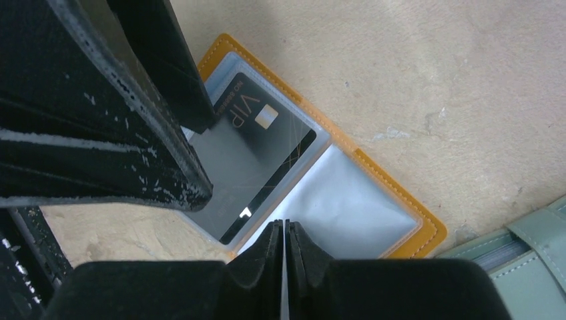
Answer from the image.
what depth is point (195, 214) at about 171 mm
what depth is point (15, 231) at about 214 mm
what depth is point (427, 143) at about 158 mm
